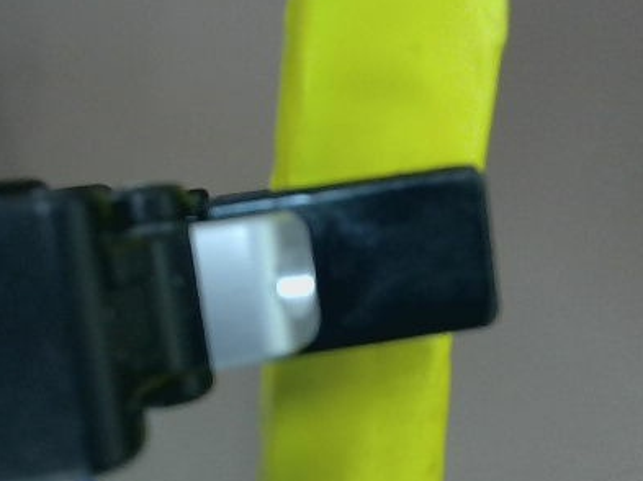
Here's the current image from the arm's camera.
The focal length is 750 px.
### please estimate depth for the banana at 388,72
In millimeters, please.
116 millimeters

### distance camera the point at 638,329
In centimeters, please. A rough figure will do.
35 centimeters

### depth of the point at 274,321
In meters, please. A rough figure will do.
0.10 meters

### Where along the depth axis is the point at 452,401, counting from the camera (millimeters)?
388 millimeters

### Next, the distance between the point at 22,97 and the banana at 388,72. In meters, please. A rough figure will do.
0.40 meters

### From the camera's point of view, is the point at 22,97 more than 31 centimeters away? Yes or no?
Yes

